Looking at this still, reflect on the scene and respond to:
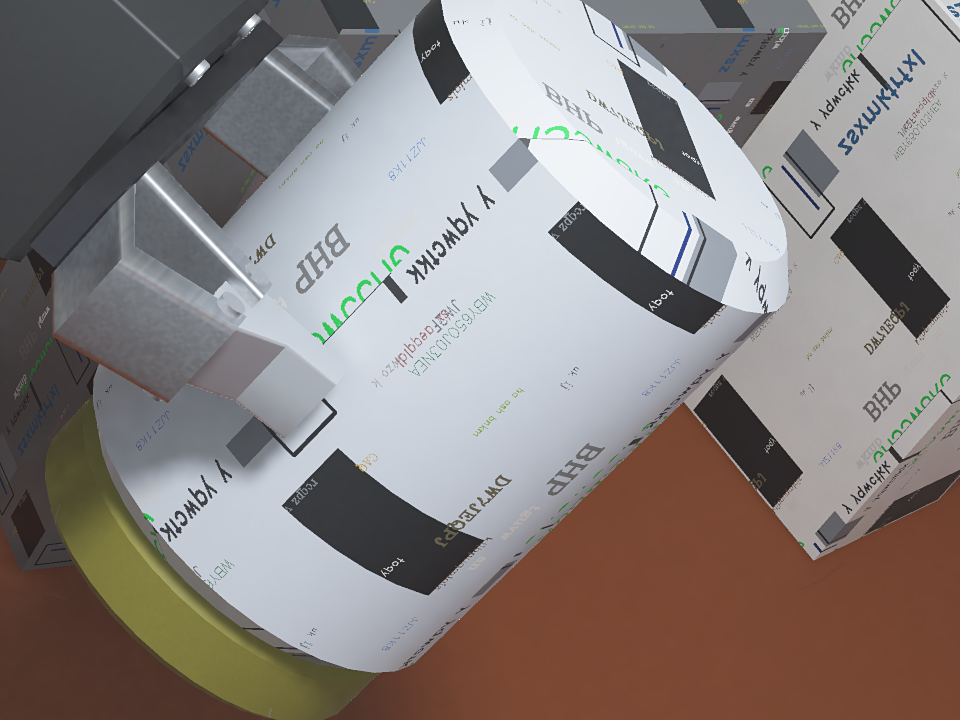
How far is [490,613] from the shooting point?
0.822m

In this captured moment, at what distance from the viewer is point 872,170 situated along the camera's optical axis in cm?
84.4

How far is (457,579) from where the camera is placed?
1.702 ft

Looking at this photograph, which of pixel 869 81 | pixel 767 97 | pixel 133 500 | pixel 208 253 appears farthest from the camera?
pixel 869 81

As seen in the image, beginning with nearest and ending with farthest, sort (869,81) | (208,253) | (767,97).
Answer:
1. (208,253)
2. (767,97)
3. (869,81)

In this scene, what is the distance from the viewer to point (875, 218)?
2.780 ft

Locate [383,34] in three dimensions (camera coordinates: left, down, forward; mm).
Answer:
(20, -68, 639)

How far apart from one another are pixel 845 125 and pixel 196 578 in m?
0.380

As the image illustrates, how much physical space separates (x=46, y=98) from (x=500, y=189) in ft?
0.251

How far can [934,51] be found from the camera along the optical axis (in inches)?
32.28

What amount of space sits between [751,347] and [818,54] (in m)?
0.093

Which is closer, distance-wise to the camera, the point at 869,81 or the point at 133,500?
the point at 133,500

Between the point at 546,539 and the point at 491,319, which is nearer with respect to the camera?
the point at 491,319

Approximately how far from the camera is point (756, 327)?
1.667 feet

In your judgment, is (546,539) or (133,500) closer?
(133,500)

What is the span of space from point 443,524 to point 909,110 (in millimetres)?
359

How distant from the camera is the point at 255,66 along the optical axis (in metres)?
0.559

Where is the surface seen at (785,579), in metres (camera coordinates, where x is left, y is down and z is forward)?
(-0.089, 0.064, 0.885)

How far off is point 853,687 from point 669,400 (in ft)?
1.238

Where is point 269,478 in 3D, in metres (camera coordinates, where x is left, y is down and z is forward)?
(0.035, 0.020, 0.503)

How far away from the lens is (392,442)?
0.497 meters

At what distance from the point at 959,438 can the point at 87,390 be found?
28.4cm

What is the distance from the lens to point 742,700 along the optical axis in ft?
2.771
